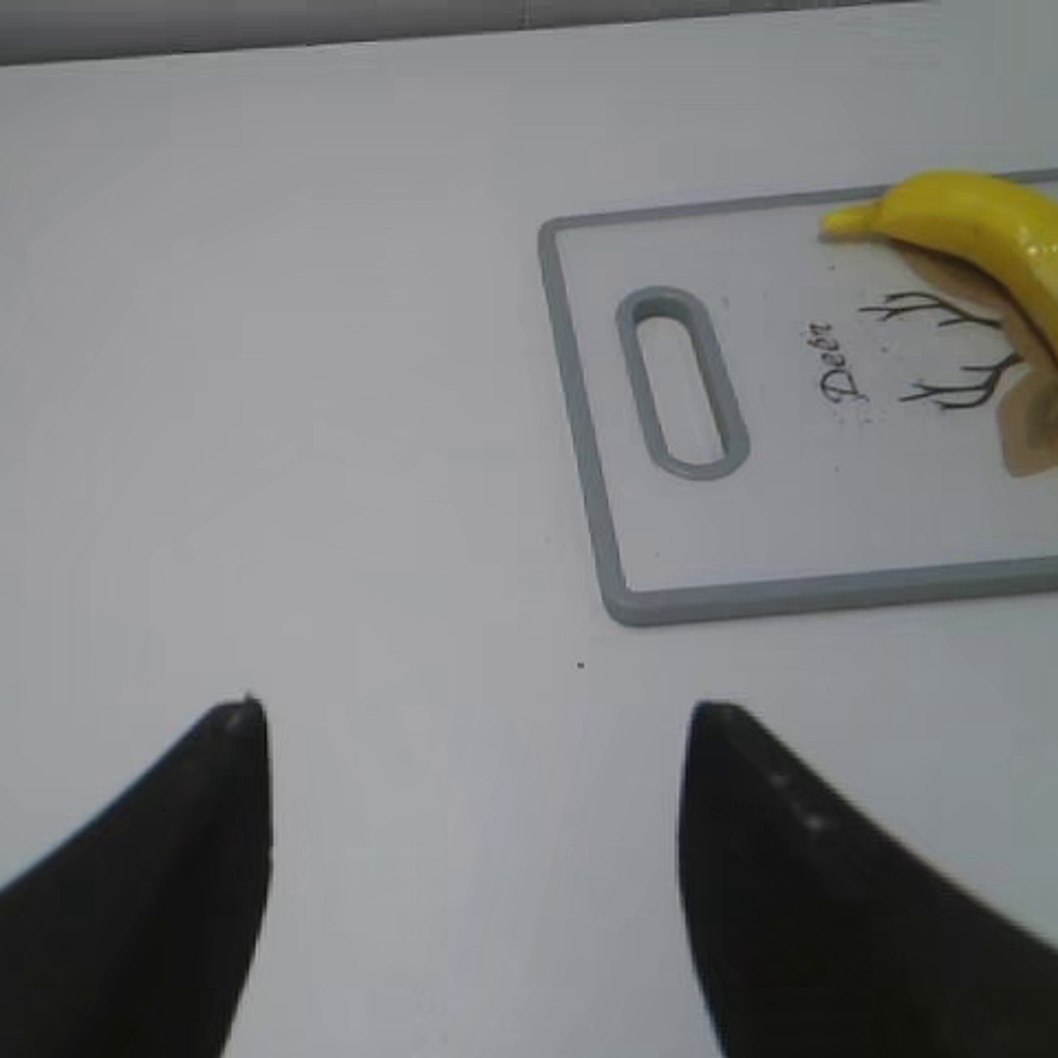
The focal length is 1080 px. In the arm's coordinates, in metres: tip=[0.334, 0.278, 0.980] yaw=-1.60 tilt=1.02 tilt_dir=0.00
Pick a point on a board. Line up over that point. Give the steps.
Board: at (591, 441)
Going straight down, the gripper lands: below the picture
Error right in the picture: about 0.043 m
Error up in the picture: about 0.241 m
Picture right, in the arm's axes = (cos(yaw), sin(yaw)) = (cos(-1.60), sin(-1.60)) = (-0.029, -1.000)
Picture up, in the arm's axes = (-sin(yaw), cos(yaw)) = (1.000, -0.029)
Move = error right * picture right + error up * picture up = 0.043 * (-0.029, -1.000) + 0.241 * (1.000, -0.029) = (0.240, -0.050) m
Target = tip + move = (0.334, 0.278) + (0.240, -0.050) = (0.574, 0.228) m
Distance to move = sqrt(0.240^2 + (-0.050)^2) = 0.245 m
Lined up before the move (within 0.02 m)? 0.245 >= 0.02, so no
